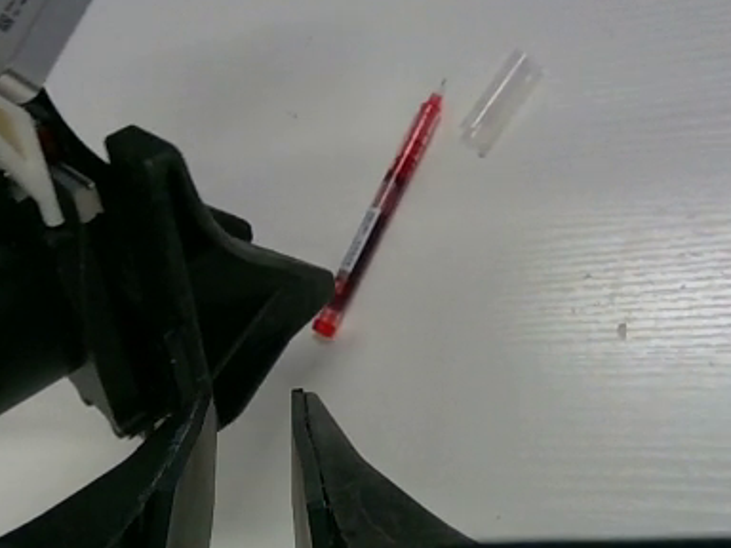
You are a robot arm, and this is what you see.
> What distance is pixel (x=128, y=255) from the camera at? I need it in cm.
19.3 cm
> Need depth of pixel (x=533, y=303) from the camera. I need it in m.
0.298 m
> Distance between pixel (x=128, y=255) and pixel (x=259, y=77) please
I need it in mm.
209 mm
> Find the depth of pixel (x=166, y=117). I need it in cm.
39.1 cm
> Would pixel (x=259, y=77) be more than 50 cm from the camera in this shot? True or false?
False
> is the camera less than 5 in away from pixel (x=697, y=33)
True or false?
False
